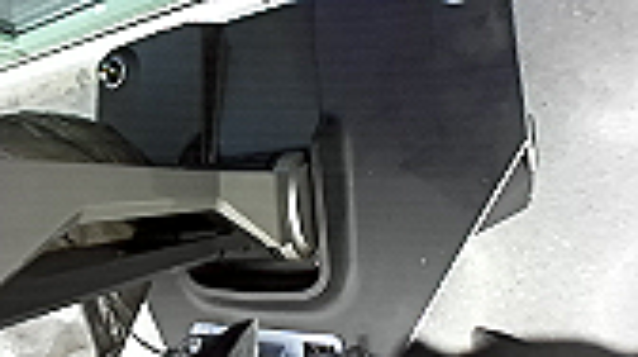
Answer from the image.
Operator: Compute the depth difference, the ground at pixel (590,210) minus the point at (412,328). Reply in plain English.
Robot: Approximately 25.4 cm.
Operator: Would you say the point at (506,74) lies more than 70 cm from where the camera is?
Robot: No.
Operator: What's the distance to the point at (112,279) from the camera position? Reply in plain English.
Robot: 19.5 cm or so.
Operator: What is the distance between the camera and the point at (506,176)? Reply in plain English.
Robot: It's 35.1 cm away.
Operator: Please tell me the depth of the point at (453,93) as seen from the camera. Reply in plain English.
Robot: I'd estimate 40.2 cm.
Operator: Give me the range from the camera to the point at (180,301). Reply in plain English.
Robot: That's 49.3 cm.
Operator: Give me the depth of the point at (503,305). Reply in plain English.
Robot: 62.8 cm from the camera.
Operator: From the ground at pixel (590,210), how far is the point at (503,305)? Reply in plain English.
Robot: 22.8 cm or so.
